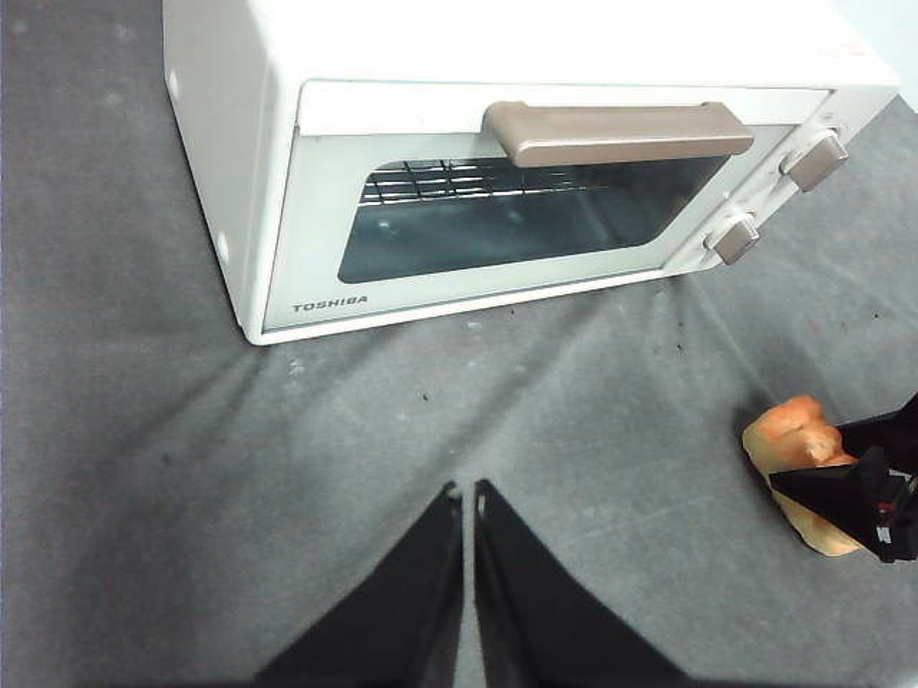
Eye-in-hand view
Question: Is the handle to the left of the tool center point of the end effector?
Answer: No

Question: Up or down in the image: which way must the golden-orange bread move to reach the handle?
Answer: Up

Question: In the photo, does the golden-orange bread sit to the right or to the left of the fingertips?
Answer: Right

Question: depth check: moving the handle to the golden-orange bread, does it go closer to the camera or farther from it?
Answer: Farther

